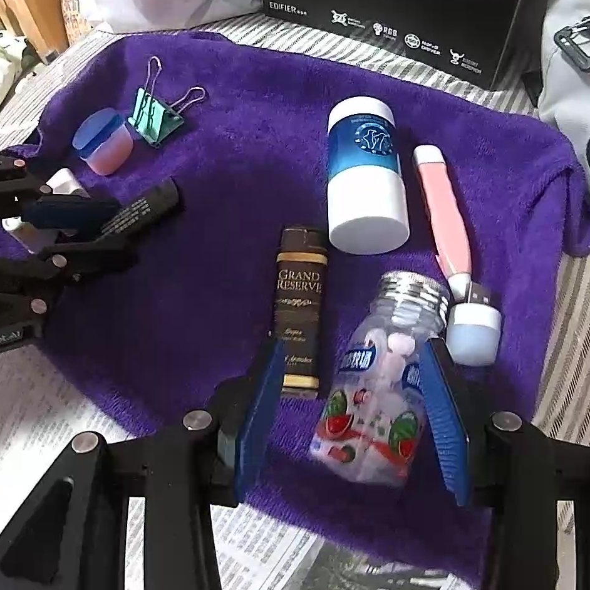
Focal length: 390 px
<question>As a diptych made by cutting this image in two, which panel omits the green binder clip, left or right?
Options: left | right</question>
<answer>right</answer>
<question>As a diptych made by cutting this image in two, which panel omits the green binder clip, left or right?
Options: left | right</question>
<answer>right</answer>
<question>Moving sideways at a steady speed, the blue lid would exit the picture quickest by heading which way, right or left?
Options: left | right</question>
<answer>left</answer>
